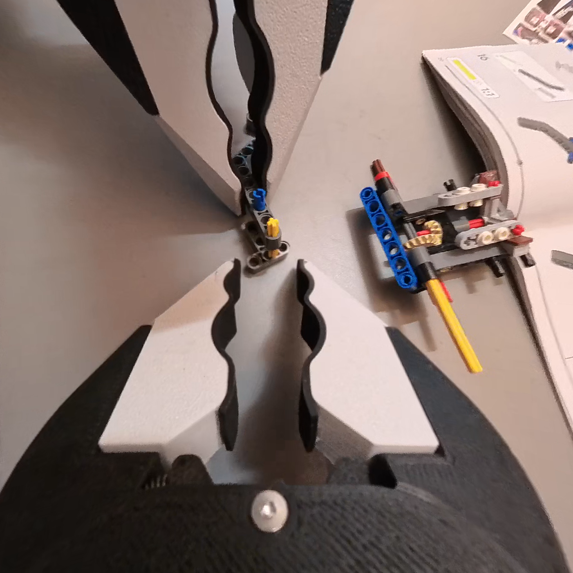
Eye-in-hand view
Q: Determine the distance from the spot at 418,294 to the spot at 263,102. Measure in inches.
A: About 4.5 inches.
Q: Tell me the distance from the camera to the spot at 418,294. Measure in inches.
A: About 6.5 inches.
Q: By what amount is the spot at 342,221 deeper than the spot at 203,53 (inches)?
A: About 3.0 inches.
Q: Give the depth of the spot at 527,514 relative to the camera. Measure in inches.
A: About 2.2 inches.
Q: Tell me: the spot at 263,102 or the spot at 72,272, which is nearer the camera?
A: The spot at 263,102.
